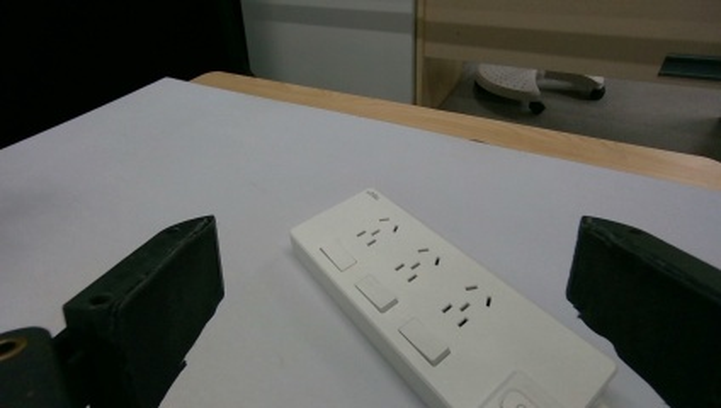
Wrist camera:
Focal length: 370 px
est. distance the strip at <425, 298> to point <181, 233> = 18.3 centimeters
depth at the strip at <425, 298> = 23.5 centimeters
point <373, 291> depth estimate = 24.2 centimeters
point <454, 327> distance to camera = 21.9 centimeters
